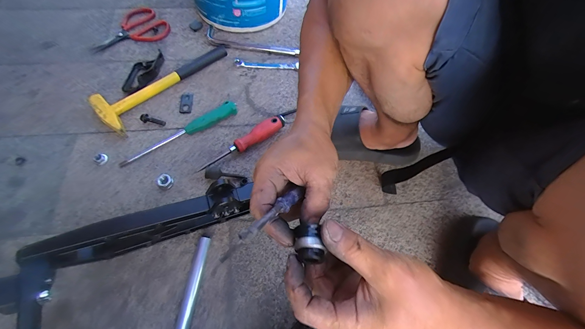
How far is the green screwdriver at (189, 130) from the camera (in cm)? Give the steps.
Edge pixels: (119, 165), (235, 105)
Actual size across the line of sight: about 26.5 cm
Size in the image = sqrt((235 - 119)^2 + (165 - 105)^2) = 131 px
Focal length: about 270 px
Distance = focal length * actual size / size in the image = 270 * 26.5 / 131 = 54.6 cm
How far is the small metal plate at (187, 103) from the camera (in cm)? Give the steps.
Edge pixels: (187, 93), (185, 113)
Actual size across the line of sight: about 4.5 cm
Size in the image = sqrt((187 - 185)^2 + (113 - 93)^2) = 20 px
Distance = focal length * actual size / size in the image = 270 * 4.5 / 20 = 60.8 cm
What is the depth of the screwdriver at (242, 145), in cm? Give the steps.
Edge pixels: (197, 172), (292, 113)
Actual size across the line of sight: about 22.2 cm
Size in the image = sqrt((292 - 197)^2 + (172 - 113)^2) = 112 px
Distance = focal length * actual size / size in the image = 270 * 22.2 / 112 = 53.5 cm
